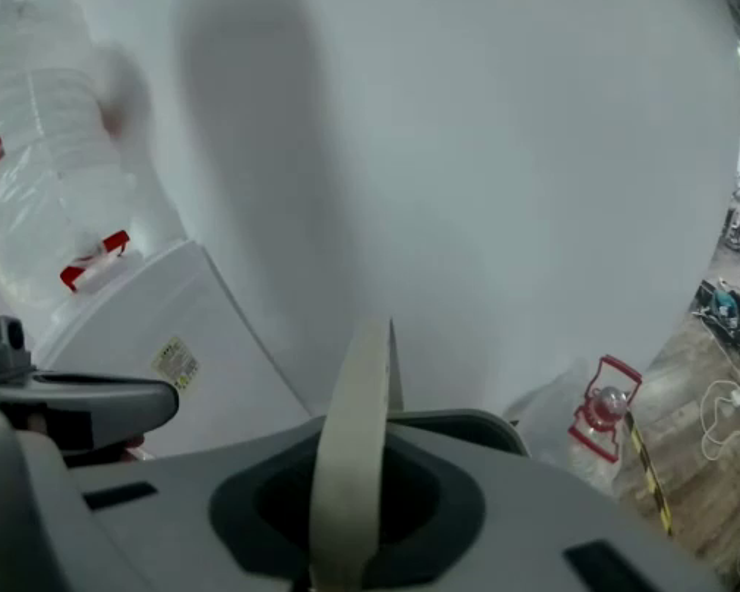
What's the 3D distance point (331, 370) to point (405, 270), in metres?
0.279
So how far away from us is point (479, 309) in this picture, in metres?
0.359
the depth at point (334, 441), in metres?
0.070
